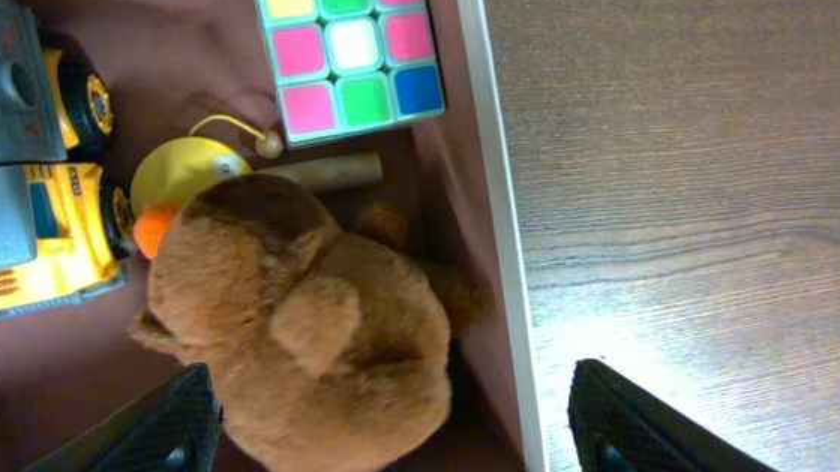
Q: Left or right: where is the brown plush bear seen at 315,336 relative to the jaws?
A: It's left for the brown plush bear seen at 315,336.
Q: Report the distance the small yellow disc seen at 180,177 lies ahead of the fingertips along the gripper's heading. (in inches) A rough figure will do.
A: Still 4 inches.
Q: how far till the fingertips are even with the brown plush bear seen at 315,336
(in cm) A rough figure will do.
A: Estimated 4 centimetres.
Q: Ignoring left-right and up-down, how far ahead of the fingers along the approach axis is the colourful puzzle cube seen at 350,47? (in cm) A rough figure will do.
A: 10 centimetres in the pointing direction.
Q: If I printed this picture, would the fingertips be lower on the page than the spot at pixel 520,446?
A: No.
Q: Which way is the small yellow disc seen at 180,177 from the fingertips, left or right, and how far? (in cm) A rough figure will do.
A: Around 9 centimetres left.
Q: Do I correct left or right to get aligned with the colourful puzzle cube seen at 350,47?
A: Hmm, left.
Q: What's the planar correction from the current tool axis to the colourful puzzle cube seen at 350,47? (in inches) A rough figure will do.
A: To line the gripper up with the colourful puzzle cube seen at 350,47 in its own frame, it should move 1 inch left and 2 inches up.
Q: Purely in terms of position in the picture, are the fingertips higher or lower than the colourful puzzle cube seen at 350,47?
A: In the picture, the fingertips appear lower than the colourful puzzle cube seen at 350,47.
